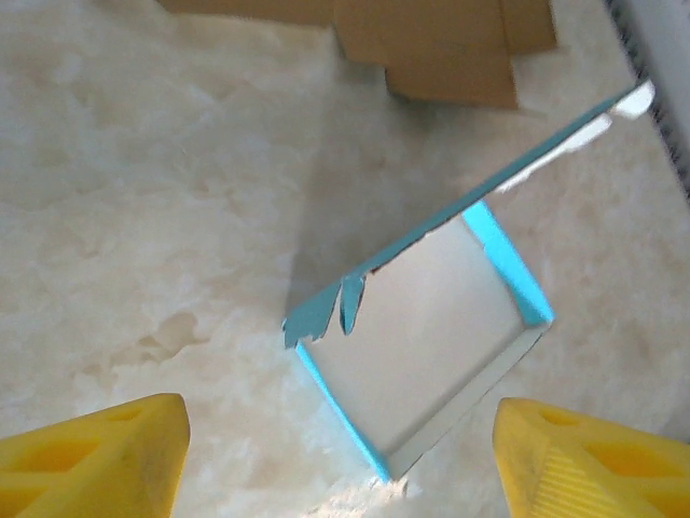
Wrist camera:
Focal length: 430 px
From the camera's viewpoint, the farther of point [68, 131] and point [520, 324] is point [520, 324].
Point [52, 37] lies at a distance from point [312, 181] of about 21.1cm.
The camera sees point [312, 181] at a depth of 34.7cm.
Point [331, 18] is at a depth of 37.6cm.
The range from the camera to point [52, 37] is 29.9cm.
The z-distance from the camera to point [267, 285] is 31.9cm.
